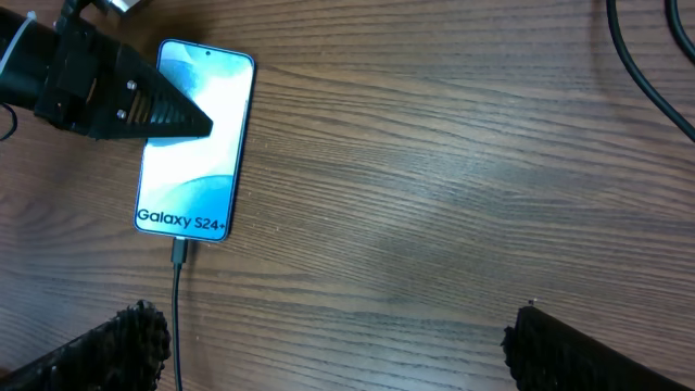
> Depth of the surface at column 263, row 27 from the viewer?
Depth: 29.6 cm.
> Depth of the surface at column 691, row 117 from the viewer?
Depth: 21.6 cm.
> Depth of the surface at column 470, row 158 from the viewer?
Depth: 25.1 cm.
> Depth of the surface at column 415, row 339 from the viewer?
Depth: 26.0 cm.
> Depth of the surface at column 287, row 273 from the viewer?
Depth: 28.8 cm.
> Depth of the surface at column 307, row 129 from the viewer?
Depth: 28.4 cm.
